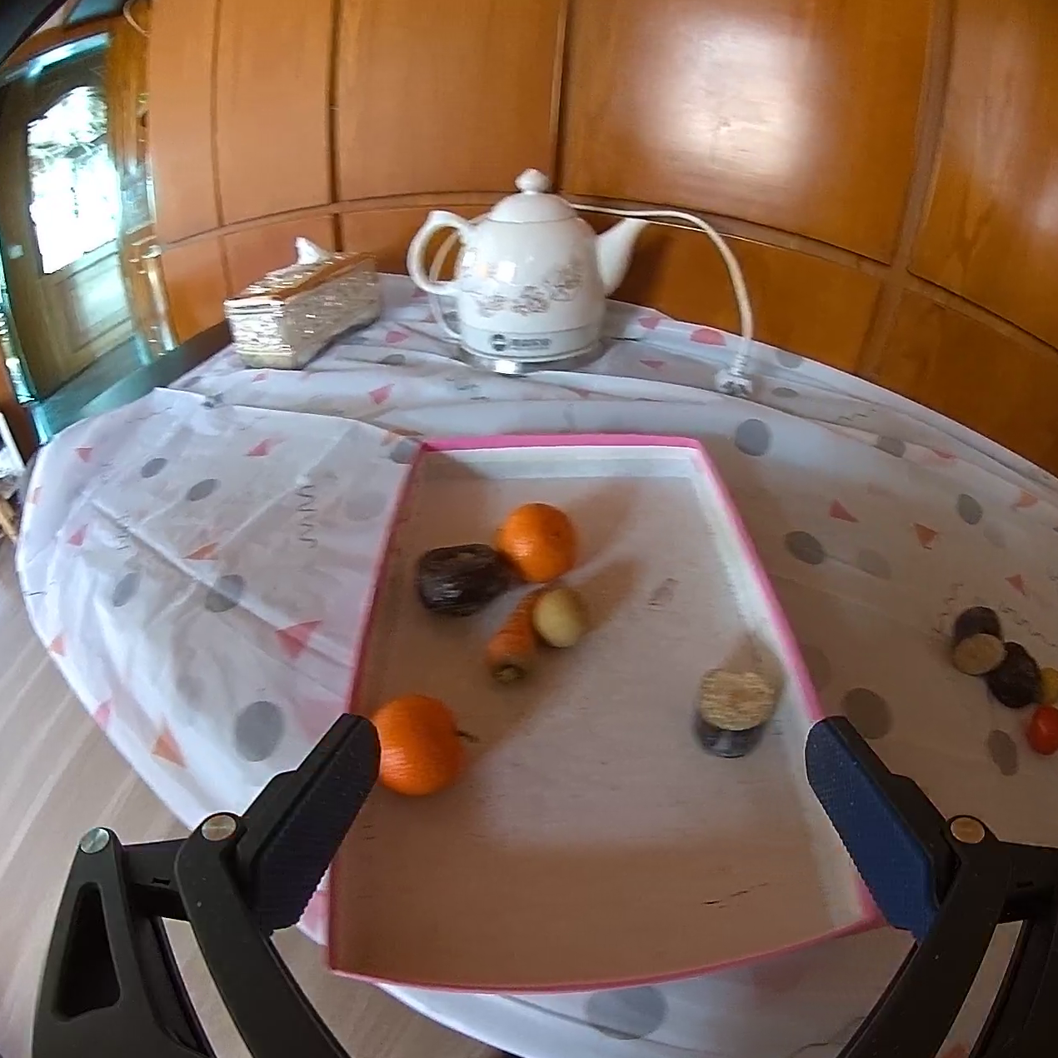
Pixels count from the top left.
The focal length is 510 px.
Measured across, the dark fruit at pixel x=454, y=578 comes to 46mm.
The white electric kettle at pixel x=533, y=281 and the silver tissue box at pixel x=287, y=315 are 281mm apart.
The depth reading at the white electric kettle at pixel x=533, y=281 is 401mm.
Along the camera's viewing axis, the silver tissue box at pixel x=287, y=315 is 435mm out.
